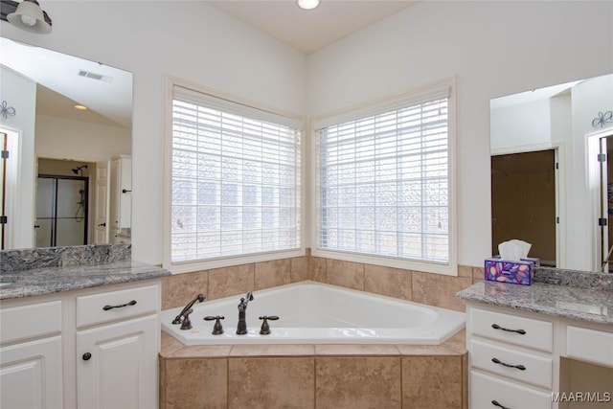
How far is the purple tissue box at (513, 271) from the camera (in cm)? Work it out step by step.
Endpoints: (483, 269), (534, 271)
Real size ~ 29.8 cm
Size in pixels = sqrt((534 - 483)**2 + (271 - 269)**2) = 51 px
Focal length ~ 330 px
Depth = focal length * real size / size in pixels = 330 * 29.8 / 51 = 192.8 cm
